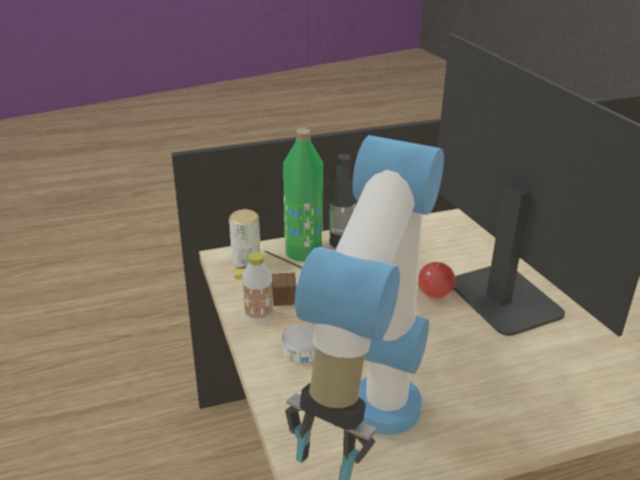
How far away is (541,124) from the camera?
135.7 centimetres

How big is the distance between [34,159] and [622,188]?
3.426 meters

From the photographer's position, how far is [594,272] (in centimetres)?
131.6

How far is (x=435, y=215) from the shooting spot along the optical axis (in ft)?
6.228

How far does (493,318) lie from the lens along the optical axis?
4.995 feet

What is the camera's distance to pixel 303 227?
1.661m

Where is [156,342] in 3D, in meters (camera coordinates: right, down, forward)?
(-0.599, 0.376, 2.681)

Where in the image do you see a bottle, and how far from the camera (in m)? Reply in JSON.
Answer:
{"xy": [341, 200], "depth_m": 1.687}

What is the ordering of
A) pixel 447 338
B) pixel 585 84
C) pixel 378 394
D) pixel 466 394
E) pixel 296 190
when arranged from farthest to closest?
1. pixel 585 84
2. pixel 296 190
3. pixel 447 338
4. pixel 466 394
5. pixel 378 394

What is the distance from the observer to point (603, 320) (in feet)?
4.339

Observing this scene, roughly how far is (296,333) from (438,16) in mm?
4393

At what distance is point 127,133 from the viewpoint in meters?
4.239

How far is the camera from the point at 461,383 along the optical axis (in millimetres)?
1372

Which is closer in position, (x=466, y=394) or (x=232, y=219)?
(x=466, y=394)

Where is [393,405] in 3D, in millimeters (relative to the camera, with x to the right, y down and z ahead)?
(126, 285, 1258)

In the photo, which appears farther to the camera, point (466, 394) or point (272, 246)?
point (272, 246)

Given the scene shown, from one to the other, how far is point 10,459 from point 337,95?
3.200 m

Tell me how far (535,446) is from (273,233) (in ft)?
3.565
